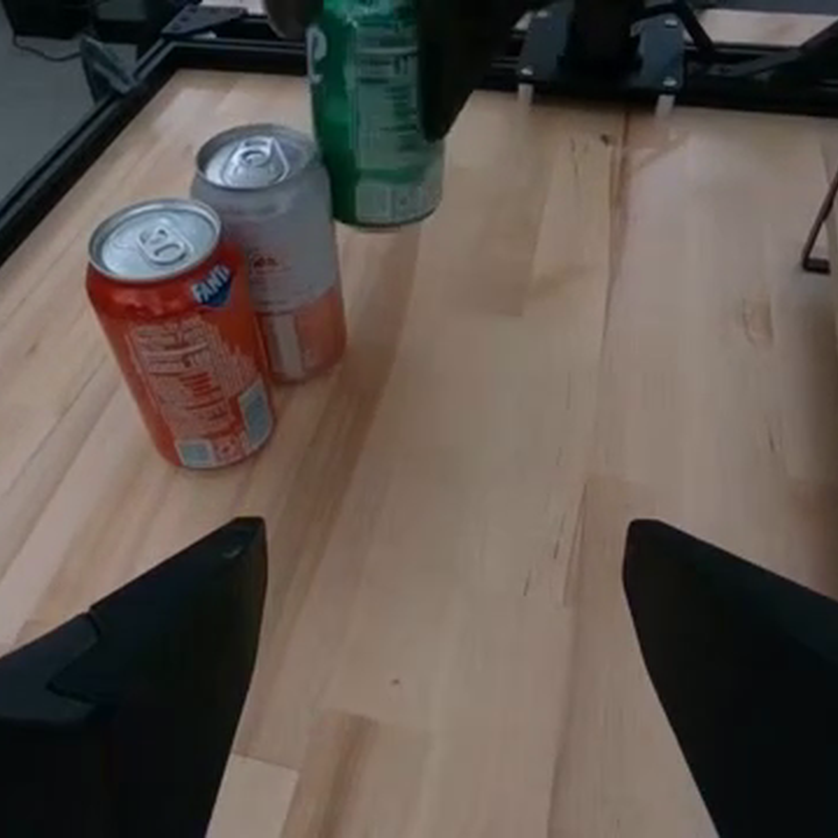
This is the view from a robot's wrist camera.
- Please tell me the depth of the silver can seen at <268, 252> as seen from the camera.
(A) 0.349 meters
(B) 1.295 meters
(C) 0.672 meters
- A
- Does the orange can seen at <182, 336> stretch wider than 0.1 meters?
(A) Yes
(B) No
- B
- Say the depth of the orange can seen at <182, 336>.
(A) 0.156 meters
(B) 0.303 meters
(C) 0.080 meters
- B
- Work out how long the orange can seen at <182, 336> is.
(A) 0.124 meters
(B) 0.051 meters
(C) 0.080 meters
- A
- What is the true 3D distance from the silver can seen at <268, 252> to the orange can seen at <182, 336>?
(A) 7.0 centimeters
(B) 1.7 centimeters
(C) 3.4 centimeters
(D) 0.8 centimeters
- A
